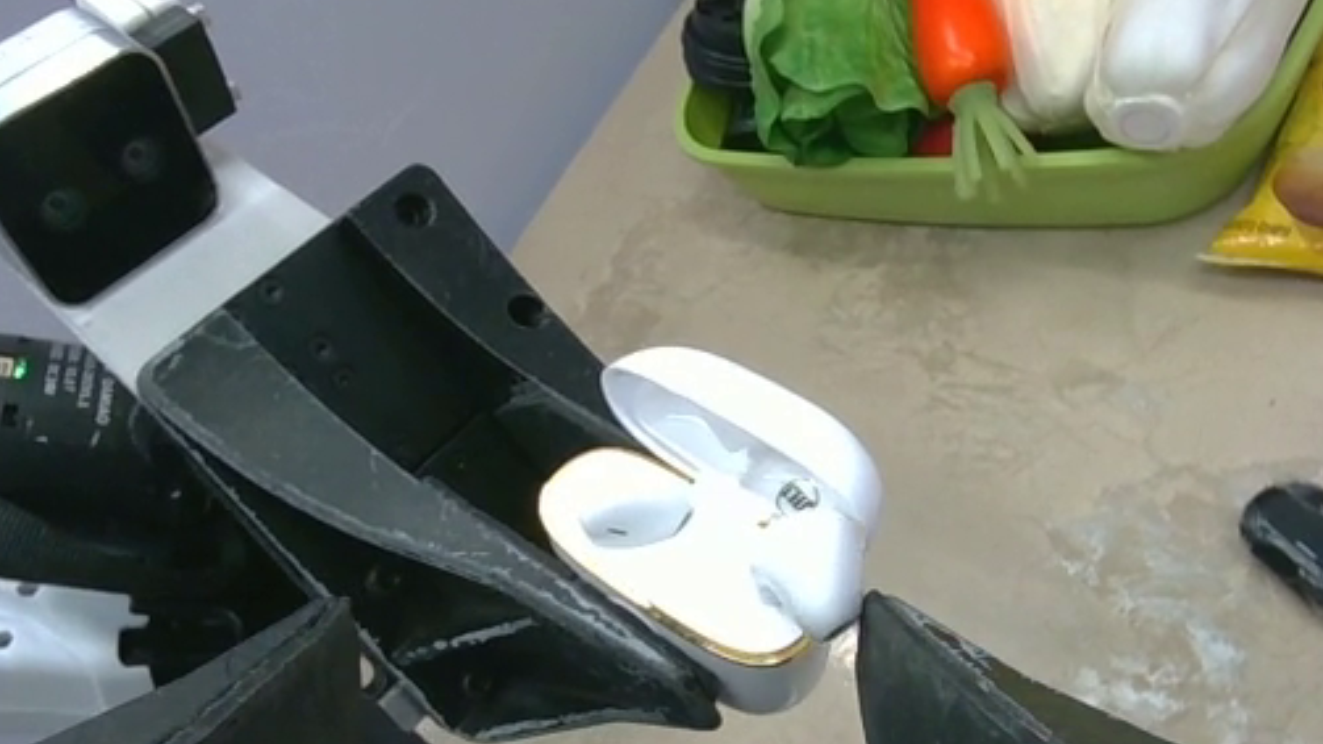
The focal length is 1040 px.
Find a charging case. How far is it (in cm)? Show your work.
Pixel: (729, 437)
Opposite edges: (657, 627), (782, 387)
Span in the image = √((782 - 657)² + (627 - 387)²) = 271 px
True span ≈ 4.1 cm
Depth = focal length · true span / span in the image = 1040 · 4.1 / 271 = 15.7 cm
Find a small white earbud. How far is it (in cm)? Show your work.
Pixel: (811, 550)
Opposite edges: (782, 603), (856, 524)
Span in the image = √((856 - 782)² + (603 - 524)²) = 108 px
True span ≈ 1.6 cm
Depth = focal length · true span / span in the image = 1040 · 1.6 / 108 = 15.4 cm
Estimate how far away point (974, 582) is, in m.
0.50
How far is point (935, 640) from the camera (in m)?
0.12
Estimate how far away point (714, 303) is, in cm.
68.0
